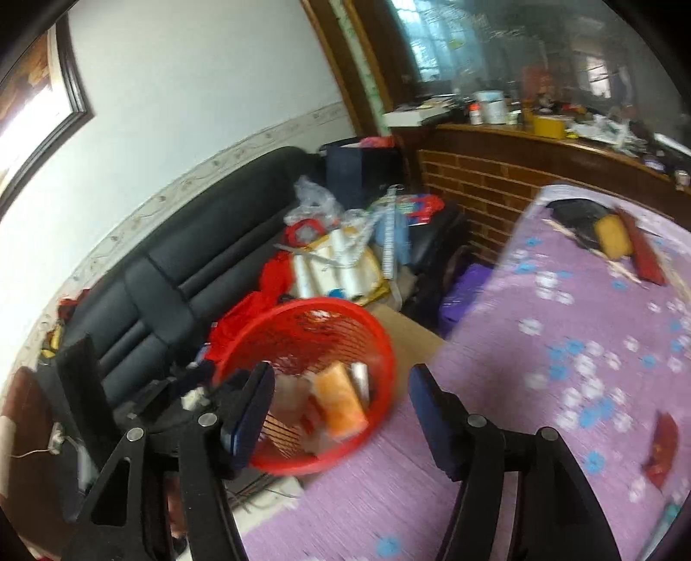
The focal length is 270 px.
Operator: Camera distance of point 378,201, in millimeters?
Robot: 1028 mm.
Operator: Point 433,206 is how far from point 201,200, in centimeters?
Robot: 91.9 cm.
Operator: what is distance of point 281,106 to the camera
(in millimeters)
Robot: 1073 mm.
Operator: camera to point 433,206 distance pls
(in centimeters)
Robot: 86.9 cm.
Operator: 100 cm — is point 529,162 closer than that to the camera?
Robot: Yes.
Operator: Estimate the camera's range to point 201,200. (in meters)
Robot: 0.938 m.
